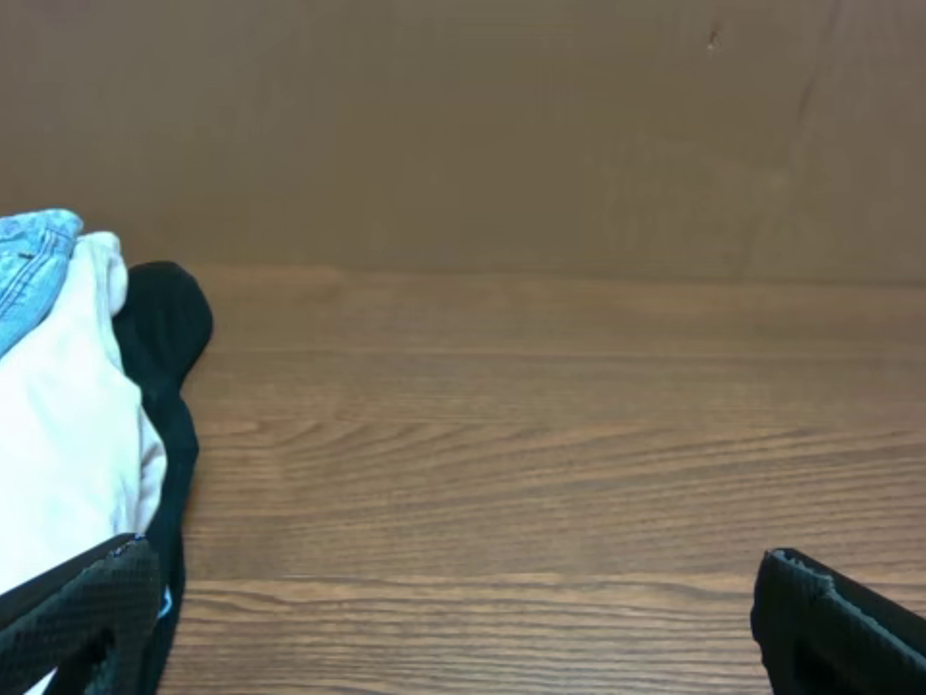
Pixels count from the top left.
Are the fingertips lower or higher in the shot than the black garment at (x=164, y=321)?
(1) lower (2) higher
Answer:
1
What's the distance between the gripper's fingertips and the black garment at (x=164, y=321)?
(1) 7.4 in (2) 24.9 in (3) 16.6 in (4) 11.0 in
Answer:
3
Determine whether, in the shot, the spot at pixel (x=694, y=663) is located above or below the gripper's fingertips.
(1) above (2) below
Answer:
2
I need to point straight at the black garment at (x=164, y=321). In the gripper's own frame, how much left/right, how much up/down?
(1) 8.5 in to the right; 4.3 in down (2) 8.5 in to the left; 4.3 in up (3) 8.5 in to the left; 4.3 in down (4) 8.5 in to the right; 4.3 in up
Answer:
3
